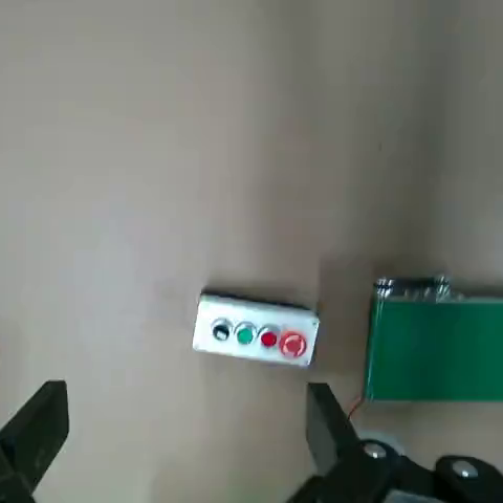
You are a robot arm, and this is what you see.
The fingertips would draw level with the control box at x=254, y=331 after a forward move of 40 centimeters.
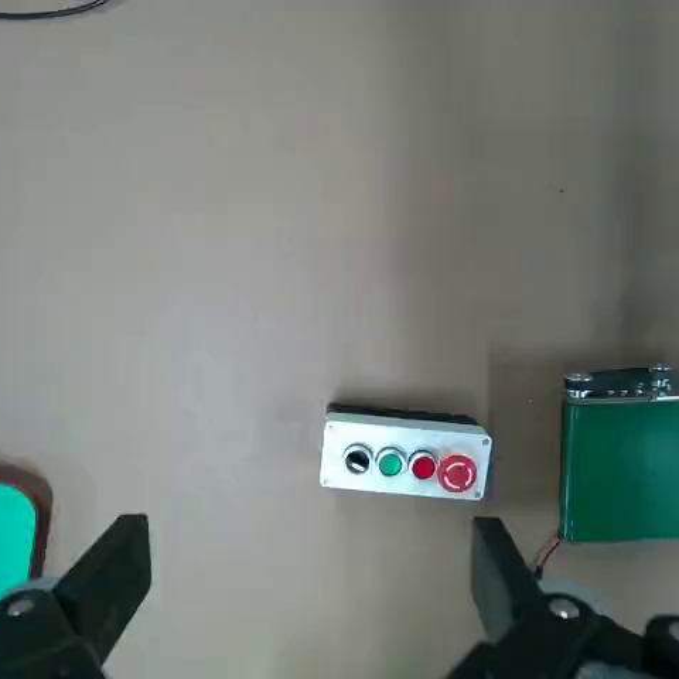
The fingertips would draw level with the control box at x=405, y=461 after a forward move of 38 centimeters.
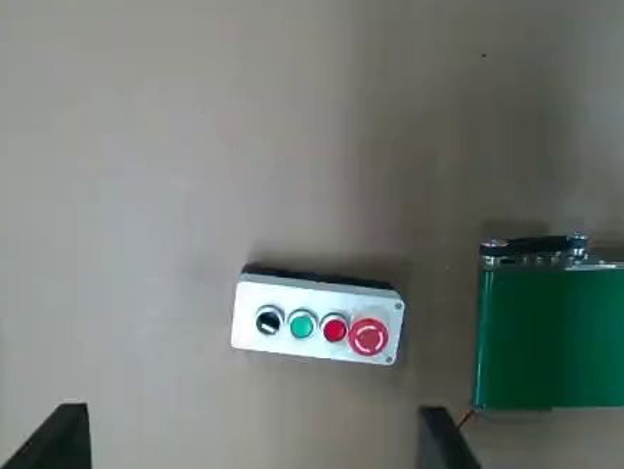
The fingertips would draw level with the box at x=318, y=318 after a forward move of 40 centimeters.
